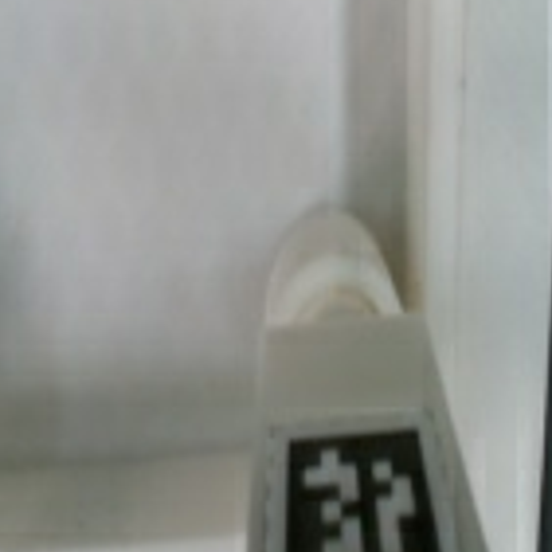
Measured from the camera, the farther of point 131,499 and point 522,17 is point 131,499.
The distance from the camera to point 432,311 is 5.2 inches.
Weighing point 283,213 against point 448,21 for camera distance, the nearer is point 448,21.
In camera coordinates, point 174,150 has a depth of 6.0 inches.
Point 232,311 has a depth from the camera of 6.2 inches.
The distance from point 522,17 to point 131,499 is 4.3 inches.
